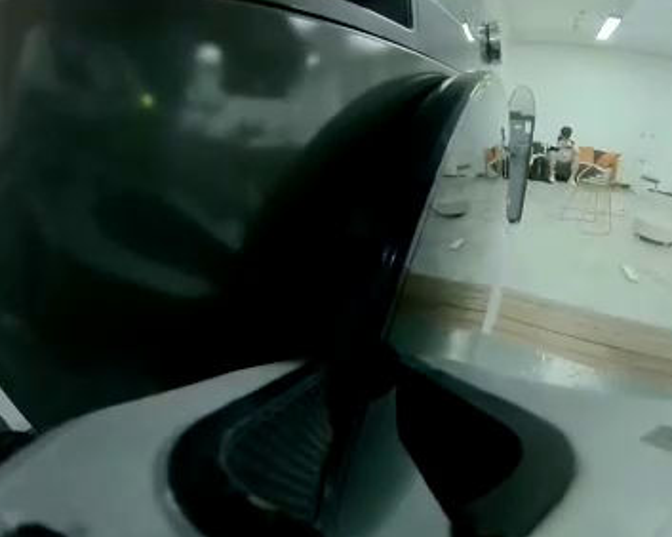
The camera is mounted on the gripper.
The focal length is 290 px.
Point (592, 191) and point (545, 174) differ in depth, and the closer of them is point (592, 191).
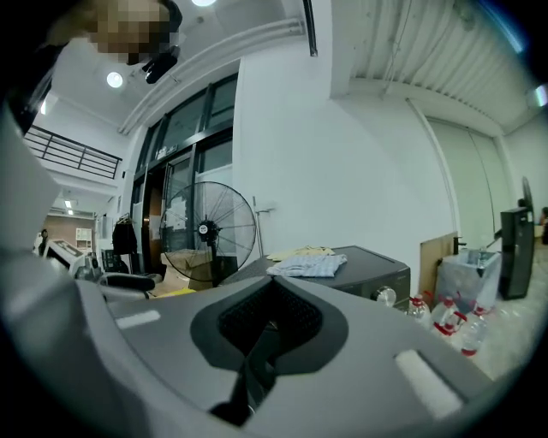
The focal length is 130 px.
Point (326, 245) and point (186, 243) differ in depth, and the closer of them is point (326, 245).
